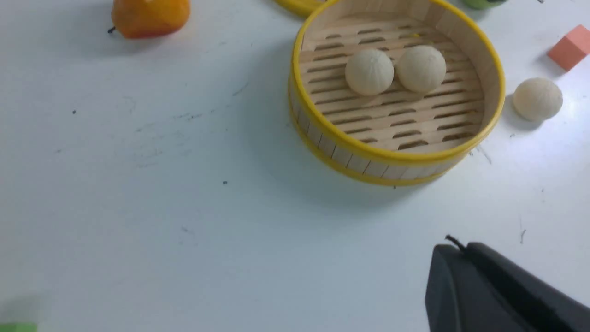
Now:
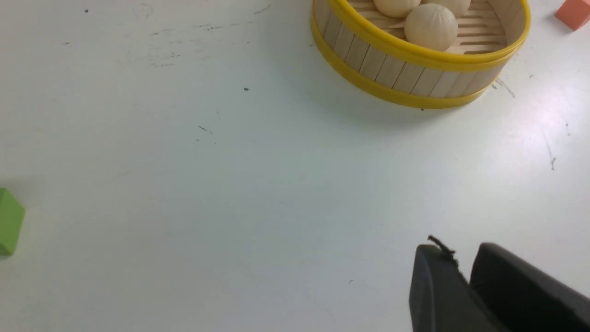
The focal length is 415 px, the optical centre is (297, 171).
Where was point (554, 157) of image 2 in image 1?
[524, 228]
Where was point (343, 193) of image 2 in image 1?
[313, 290]
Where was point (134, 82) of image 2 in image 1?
[121, 187]
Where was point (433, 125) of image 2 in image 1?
[404, 205]
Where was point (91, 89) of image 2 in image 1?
[84, 200]
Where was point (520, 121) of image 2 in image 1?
[494, 191]
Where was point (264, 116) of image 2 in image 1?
[241, 212]
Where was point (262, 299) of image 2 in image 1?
out of view
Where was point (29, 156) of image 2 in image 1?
[35, 276]
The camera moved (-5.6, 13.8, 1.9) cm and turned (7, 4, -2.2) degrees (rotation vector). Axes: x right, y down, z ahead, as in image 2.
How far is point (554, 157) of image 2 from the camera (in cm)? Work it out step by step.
In image 1: (524, 228)
Lens distortion: small
Corrected for the turn = (524, 228) rotated by (-7, -4, 2.2) degrees = (490, 286)
Disparity in y = 286 - 157 = 129 px
Pixels from centre = 286 - 171 = 115 px
Depth = (focal length · move down - pixels from centre · move ahead) / disparity = (415 · 13.8 - 115 · 1.9) / 129 = (5727 - 218.5) / 129 = 5508.5 / 129 = 42.7 cm
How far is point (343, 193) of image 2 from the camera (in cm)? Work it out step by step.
In image 1: (313, 290)
Lens distortion: small
Corrected for the turn = (313, 290) rotated by (-7, -4, 2.2) degrees = (278, 347)
Disparity in y = 347 - 193 = 154 px
Pixels from centre = 347 - 171 = 176 px
Depth = (focal length · move down - pixels from centre · move ahead) / disparity = (415 · 13.8 - 176 · 1.9) / 154 = (5727 - 334.4) / 154 = 5392.6 / 154 = 35.0 cm
